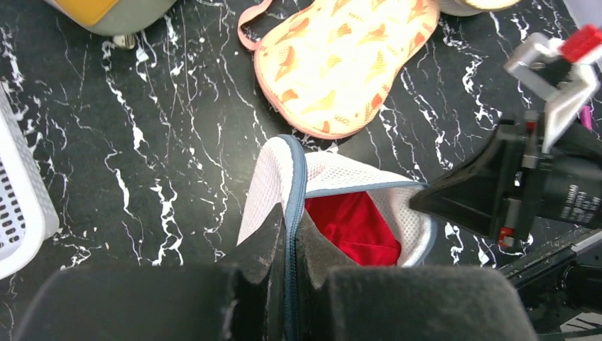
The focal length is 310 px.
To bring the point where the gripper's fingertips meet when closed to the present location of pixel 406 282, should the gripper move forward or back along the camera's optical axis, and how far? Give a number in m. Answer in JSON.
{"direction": "back", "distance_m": 0.117}

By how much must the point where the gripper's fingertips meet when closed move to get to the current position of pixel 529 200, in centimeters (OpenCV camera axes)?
(17.4, 0.1, 7.3)

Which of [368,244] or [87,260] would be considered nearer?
[368,244]

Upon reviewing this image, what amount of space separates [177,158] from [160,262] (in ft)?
0.414

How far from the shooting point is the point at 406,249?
12.37 inches

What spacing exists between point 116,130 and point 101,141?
0.070 feet

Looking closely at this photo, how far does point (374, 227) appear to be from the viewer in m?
0.322

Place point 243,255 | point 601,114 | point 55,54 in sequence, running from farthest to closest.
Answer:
1. point 601,114
2. point 55,54
3. point 243,255

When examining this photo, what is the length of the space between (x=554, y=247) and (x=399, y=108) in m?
0.303

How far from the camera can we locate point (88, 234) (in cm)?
35.2

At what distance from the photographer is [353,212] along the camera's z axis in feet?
1.059

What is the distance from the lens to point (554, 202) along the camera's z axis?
0.222 m

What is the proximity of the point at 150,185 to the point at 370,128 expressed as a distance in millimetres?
297

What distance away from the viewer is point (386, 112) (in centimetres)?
43.4

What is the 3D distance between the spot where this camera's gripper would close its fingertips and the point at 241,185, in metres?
0.247

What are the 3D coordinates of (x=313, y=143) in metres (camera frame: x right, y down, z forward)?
(0.024, -0.040, 0.410)

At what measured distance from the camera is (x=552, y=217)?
9.03 inches

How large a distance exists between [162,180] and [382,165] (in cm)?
28.5

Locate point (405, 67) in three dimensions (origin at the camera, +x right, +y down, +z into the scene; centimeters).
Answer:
(16.2, -15.5, 45.0)

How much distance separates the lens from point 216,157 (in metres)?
0.388

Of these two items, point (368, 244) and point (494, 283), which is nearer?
point (494, 283)

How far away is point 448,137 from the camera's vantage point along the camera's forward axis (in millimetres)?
442

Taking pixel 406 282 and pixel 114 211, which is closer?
pixel 406 282

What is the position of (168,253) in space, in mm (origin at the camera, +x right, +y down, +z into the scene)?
(-150, 94, 362)

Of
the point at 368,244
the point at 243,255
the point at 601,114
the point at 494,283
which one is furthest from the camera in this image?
the point at 601,114

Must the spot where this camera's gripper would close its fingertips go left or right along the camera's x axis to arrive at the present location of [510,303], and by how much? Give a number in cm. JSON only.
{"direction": "right", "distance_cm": 2.4}

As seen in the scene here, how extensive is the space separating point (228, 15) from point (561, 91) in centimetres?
38.5
